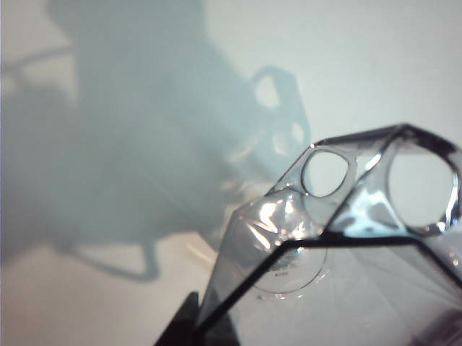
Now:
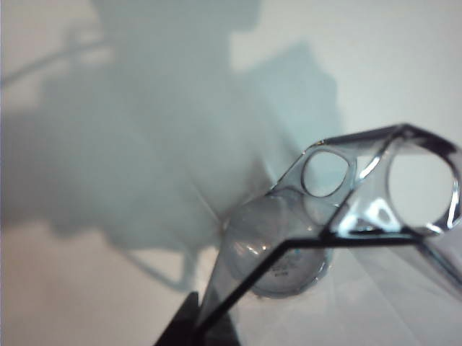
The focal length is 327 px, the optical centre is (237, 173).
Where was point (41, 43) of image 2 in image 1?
out of view
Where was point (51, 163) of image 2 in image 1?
out of view
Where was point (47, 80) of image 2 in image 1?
out of view
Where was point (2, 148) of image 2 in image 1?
out of view
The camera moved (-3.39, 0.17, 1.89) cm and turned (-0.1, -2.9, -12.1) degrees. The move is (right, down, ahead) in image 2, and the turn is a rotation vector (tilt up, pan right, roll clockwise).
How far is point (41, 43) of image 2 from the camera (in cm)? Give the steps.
Match in image 1: out of view, so can't triangulate
Depth: about 17.2 cm
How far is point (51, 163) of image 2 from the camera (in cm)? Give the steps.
Match in image 1: out of view, so can't triangulate
Depth: about 17.7 cm
